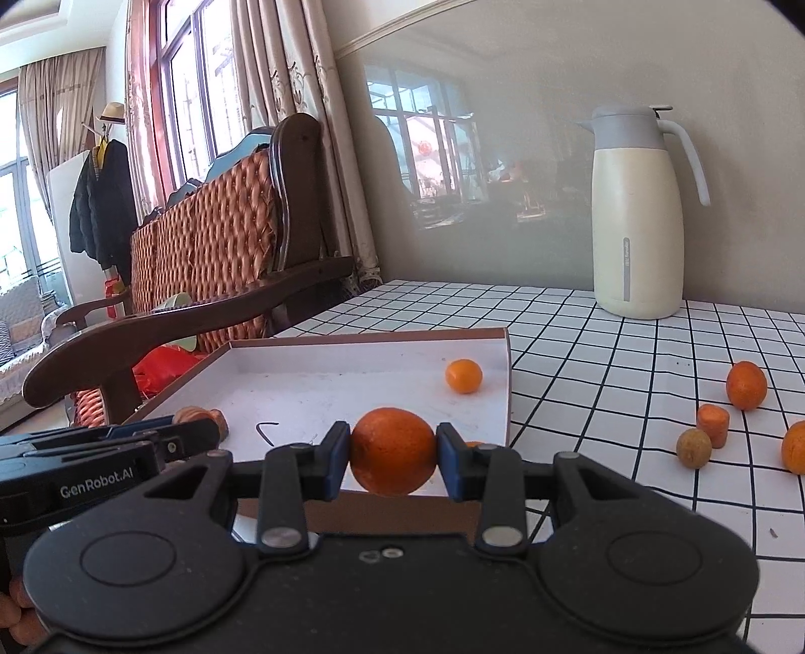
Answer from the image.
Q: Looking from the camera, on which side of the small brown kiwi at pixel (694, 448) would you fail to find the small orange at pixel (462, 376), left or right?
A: right
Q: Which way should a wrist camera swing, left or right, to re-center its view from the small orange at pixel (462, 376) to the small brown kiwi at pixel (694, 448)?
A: right
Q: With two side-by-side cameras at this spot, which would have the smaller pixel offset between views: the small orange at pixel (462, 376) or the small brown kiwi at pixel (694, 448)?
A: the small orange
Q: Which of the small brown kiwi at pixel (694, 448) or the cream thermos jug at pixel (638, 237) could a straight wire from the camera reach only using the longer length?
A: the cream thermos jug
